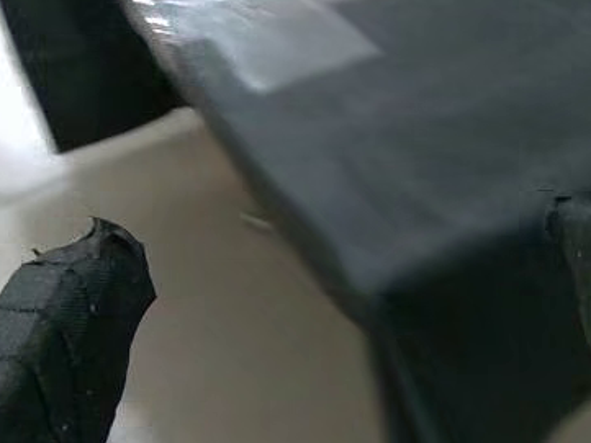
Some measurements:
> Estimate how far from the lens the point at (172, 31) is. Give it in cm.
26.8 centimetres
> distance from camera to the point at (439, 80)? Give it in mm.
230 millimetres
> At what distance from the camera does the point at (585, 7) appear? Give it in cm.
26.2 centimetres
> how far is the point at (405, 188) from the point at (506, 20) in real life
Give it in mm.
107 millimetres
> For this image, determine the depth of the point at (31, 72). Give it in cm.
94.8 centimetres
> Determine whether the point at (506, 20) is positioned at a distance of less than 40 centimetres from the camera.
Yes
